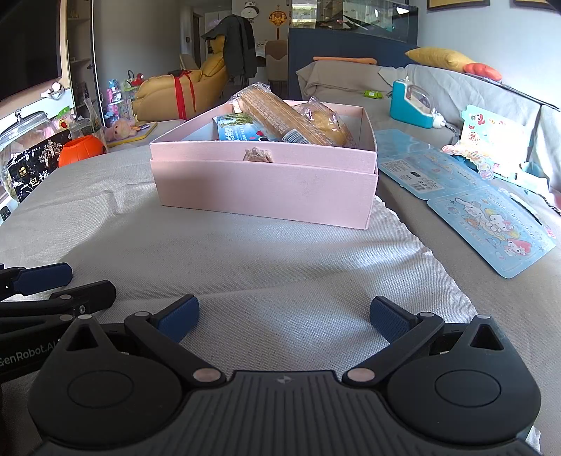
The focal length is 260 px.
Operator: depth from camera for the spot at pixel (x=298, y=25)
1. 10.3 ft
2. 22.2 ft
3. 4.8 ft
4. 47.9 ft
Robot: 3
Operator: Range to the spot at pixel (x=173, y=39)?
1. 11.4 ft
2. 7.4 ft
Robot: 1
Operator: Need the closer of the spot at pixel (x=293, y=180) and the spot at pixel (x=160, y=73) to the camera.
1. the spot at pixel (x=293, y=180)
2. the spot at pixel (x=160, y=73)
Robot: 1
